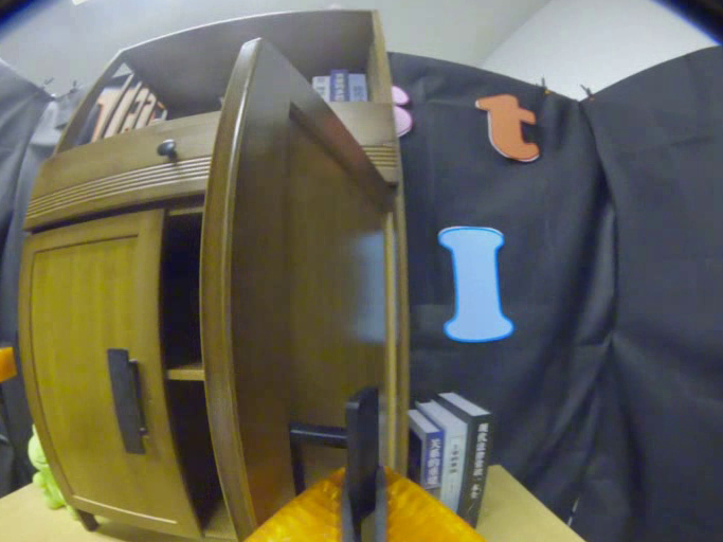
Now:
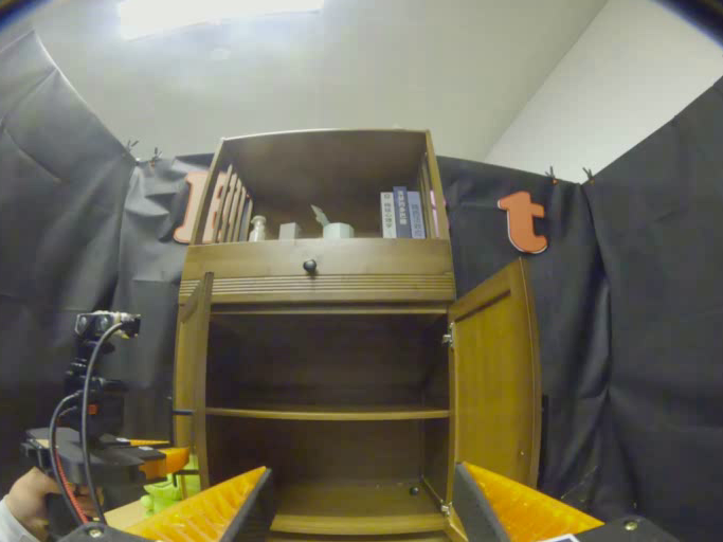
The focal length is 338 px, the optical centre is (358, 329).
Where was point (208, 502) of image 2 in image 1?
moved
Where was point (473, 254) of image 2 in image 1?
[444, 153]
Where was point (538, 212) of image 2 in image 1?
[527, 118]
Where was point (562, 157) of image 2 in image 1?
[558, 74]
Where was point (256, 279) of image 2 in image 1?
[105, 180]
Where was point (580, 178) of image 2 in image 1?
[578, 95]
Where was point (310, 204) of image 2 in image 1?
hidden
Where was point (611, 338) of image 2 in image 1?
[618, 275]
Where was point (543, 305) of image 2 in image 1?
[534, 225]
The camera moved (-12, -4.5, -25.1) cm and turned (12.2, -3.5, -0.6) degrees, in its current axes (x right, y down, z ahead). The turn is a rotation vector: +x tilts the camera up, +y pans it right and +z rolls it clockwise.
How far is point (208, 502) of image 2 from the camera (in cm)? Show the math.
In image 1: it moved, so can't triangulate
Depth by eye ≈ 10.6 cm
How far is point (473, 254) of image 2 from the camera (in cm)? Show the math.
In image 1: (444, 153)
Lens distortion: too large to triangulate
Depth by eye ≈ 111.3 cm
